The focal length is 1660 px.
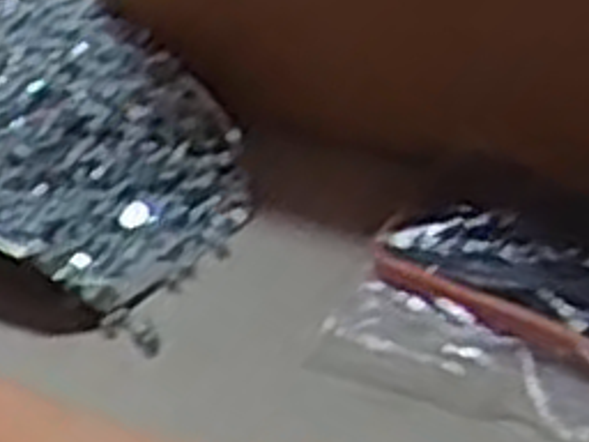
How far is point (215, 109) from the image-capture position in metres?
0.637

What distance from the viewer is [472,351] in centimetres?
55.3

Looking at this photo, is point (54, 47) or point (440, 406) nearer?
point (440, 406)

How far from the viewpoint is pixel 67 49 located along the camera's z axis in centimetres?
64.5

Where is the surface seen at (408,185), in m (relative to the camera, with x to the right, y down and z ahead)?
(0.043, -0.014, 0.635)

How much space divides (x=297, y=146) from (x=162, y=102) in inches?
2.18

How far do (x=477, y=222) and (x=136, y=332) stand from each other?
0.127 metres

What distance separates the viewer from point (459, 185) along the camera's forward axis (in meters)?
0.632

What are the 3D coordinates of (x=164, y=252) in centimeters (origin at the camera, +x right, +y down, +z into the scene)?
(-4.8, 1.1, 61.0)

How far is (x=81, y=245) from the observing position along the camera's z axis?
1.991 feet

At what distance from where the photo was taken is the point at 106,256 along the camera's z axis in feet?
1.996

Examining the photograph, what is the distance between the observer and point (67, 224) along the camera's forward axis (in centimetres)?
60.4

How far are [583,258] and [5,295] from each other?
20.1cm

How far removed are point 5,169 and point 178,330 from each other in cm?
8.9

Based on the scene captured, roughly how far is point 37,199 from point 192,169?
0.061m

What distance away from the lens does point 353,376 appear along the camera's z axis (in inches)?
22.13

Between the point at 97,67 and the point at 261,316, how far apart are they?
123 mm

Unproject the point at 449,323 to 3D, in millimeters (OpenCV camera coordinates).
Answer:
(53, 35, 568)

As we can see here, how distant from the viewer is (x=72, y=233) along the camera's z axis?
1.981ft
